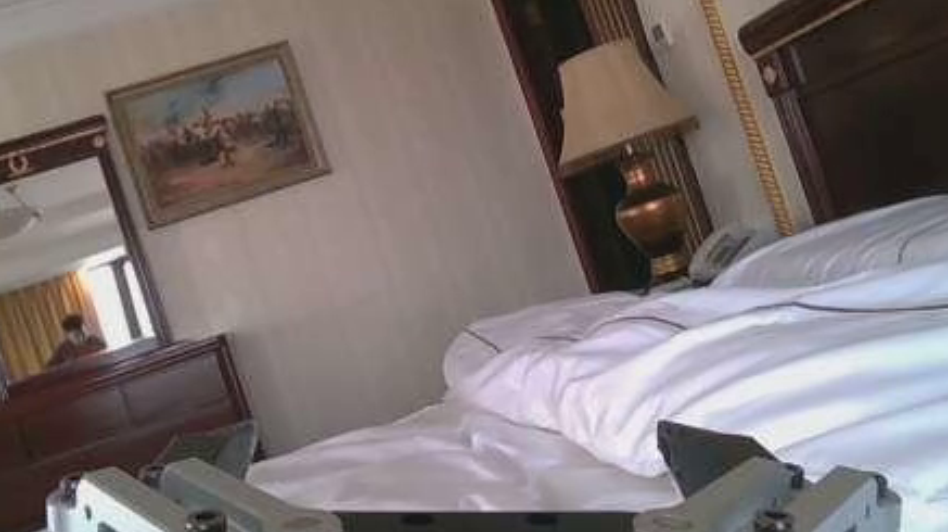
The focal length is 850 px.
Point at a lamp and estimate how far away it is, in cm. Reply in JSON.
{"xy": [617, 105], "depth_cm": 242.5}
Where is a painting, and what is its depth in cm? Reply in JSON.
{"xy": [218, 133], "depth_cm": 354.6}
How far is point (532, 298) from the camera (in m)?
3.72
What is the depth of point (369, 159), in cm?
365.7
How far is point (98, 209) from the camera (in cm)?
340.5
